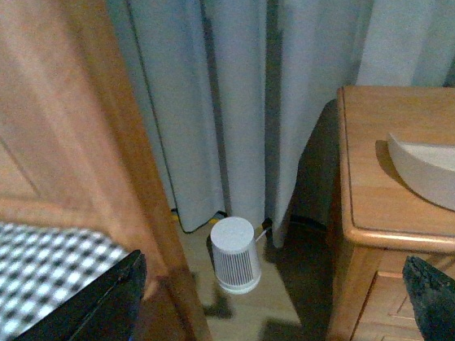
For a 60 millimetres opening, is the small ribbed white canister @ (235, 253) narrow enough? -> nope
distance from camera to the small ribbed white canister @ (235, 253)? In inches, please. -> I'd say 31.2 inches.
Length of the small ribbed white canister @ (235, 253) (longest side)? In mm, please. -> It comes to about 216 millimetres.
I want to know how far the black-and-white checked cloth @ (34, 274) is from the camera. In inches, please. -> Around 15.0 inches.
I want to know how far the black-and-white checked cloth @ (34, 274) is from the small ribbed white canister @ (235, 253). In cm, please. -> Roughly 47.0 centimetres in a straight line.
